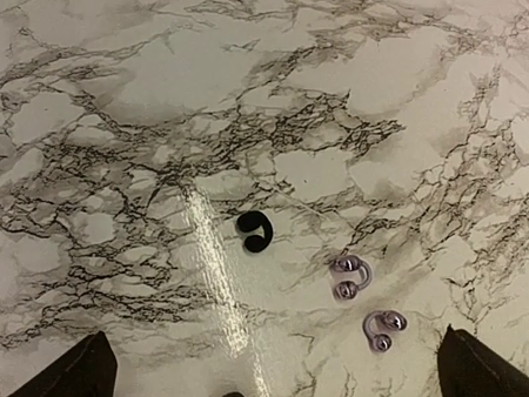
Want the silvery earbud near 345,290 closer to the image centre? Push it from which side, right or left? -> Right.
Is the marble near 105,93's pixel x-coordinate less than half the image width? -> Yes.
